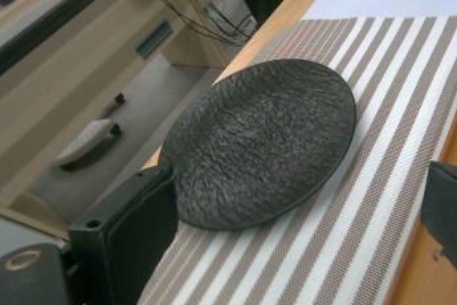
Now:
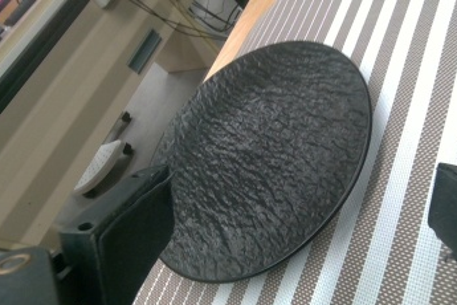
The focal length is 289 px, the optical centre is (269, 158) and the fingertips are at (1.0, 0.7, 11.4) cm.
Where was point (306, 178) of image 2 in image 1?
[298, 164]
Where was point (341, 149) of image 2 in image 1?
[328, 146]
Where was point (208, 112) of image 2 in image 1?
[223, 103]
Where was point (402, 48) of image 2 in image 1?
[387, 79]
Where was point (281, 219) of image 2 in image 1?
[274, 191]
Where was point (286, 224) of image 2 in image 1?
[278, 195]
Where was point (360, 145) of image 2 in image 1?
[343, 145]
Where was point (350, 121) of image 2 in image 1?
[339, 127]
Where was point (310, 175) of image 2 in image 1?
[301, 162]
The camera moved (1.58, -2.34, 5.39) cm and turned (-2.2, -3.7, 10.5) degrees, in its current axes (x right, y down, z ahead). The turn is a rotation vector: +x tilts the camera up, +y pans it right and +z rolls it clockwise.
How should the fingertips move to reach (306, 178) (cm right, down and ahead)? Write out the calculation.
Same point in image 1: (298, 164)
Lens distortion: small
Without the rotation = (298, 164) rotated by (2.2, 3.7, -10.5) degrees = (317, 146)
Shift in y = 146 - 178 = -32 px
Pixels from centre = 146 - 158 = -12 px
Depth = (focal length * move down - pixels from centre * move ahead) / shift = (289 * (-2.34) - (-12) * 5.39) / (-32) = (-676.26 - (-64.68)) / (-32) = -611.58 / (-32) = 19.1 cm
Right of the camera = (x - centre x) * depth / focal length = (306 - 269) * 19.1 / 289 = 2.4 cm
Down from the camera = (y - centre y) * depth / focal length = (178 - 158) * 19.1 / 289 = 1.3 cm
From the fingertips = (right, down, depth) - fingertips = (2.4, 1.3, 19.1) - (1.0, 0.7, 11.4) = (1.4, 0.6, 7.7) cm
Between the fingers? no
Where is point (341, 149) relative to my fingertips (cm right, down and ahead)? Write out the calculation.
Same point in image 1: (328, 146)
Lens distortion: small
Without the rotation = (328, 146) rotated by (2.2, 3.7, -10.5) degrees = (344, 122)
Shift in y = 122 - 149 = -27 px
Pixels from centre = 122 - 158 = -36 px
Depth = (focal length * move down - pixels from centre * move ahead) / shift = (289 * (-2.34) - (-36) * 5.39) / (-27) = (-676.26 - (-194.04)) / (-27) = -482.22 / (-27) = 17.9 cm
Right of the camera = (x - centre x) * depth / focal length = (341 - 269) * 17.9 / 289 = 4.5 cm
Down from the camera = (y - centre y) * depth / focal length = (149 - 158) * 17.9 / 289 = -0.6 cm
From the fingertips = (right, down, depth) - fingertips = (4.5, -0.6, 17.9) - (1.0, 0.7, 11.4) = (3.5, -1.3, 6.5) cm
Between the fingers? no
